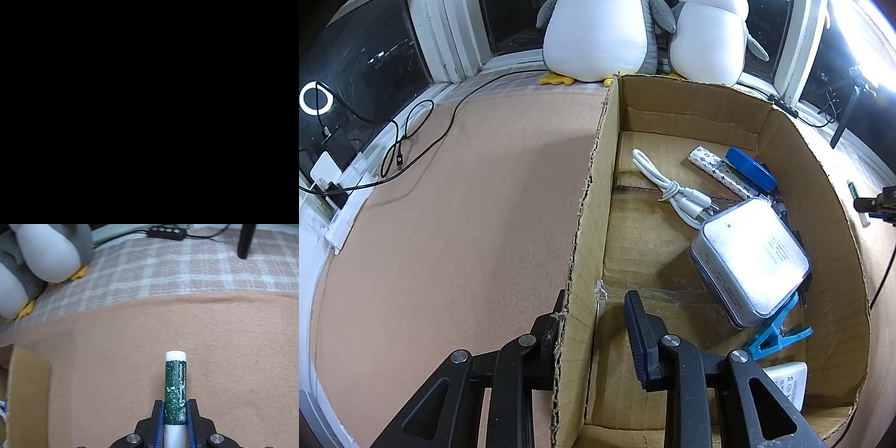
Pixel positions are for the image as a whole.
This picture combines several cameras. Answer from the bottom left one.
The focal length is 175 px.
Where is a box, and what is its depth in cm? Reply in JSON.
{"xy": [26, 390], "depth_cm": 13.9}
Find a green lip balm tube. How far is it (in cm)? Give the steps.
Location: (176, 379)
Edge pixels: (164, 401), (186, 401)
Size in the image = 186 - 164 = 22 px
Physical size ≈ 1.5 cm
Depth = focal length × physical size / size in the image = 175 × 1.5 / 22 = 11.9 cm
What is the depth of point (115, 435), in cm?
14.5
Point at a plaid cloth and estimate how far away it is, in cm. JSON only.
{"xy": [202, 268], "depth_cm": 18.5}
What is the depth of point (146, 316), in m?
0.177
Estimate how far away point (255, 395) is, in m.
0.130
